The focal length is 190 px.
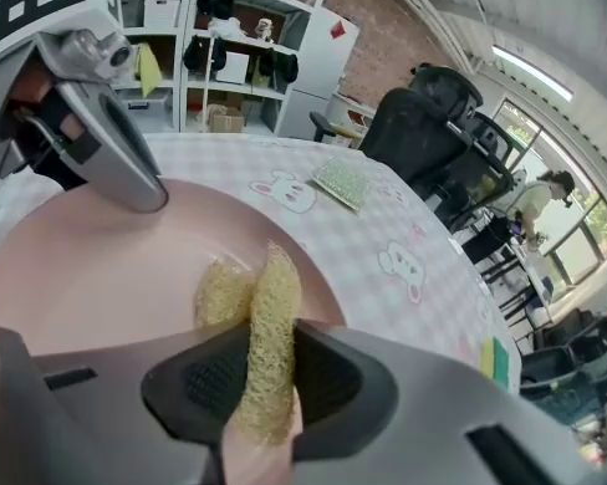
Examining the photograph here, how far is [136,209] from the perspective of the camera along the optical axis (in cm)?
10.0

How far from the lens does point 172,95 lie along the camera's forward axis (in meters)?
1.01

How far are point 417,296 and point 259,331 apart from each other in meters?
0.21

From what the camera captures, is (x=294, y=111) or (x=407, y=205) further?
(x=294, y=111)

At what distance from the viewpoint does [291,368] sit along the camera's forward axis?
0.310 feet

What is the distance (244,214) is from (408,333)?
7.93 inches

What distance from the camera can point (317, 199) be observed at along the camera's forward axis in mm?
253

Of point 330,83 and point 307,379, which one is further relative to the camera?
point 330,83

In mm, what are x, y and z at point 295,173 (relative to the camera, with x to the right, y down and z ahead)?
(-11, -106, 275)

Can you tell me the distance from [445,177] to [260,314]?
1249 millimetres

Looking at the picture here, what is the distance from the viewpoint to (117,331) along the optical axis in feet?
0.27

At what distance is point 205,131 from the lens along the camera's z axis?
4.398ft

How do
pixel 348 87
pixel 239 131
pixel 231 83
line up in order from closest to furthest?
pixel 231 83 < pixel 239 131 < pixel 348 87

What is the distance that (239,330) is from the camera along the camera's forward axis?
0.09 metres

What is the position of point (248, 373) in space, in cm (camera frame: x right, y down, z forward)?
(-2.8, 7.3, 8.9)

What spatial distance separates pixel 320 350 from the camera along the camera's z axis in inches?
3.17

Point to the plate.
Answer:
(82, 275)

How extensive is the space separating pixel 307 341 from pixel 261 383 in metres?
0.04
